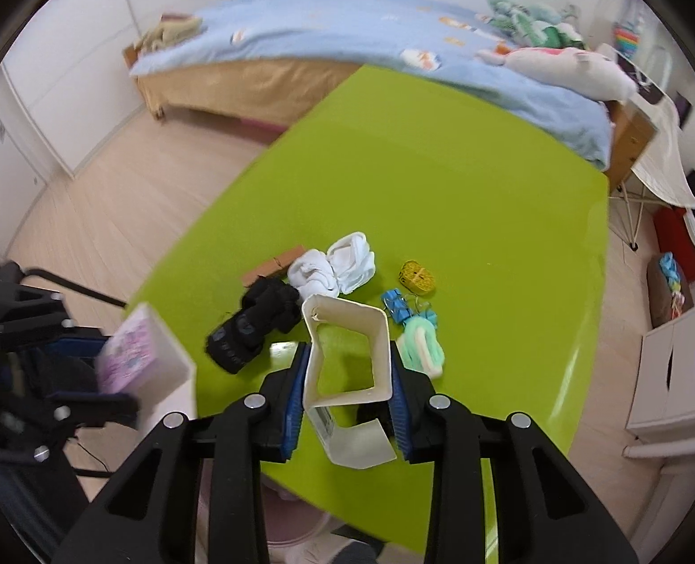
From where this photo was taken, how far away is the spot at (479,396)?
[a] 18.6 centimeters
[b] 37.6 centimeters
a
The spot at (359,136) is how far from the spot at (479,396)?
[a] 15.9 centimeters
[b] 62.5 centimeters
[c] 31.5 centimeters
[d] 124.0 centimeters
c
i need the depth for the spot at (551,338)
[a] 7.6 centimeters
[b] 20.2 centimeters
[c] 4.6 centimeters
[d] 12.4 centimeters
b
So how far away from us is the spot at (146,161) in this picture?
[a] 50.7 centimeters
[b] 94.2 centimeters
b
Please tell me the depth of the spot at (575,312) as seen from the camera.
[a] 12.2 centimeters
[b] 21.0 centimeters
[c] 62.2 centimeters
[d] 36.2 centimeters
b
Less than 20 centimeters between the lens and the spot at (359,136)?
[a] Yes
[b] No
b
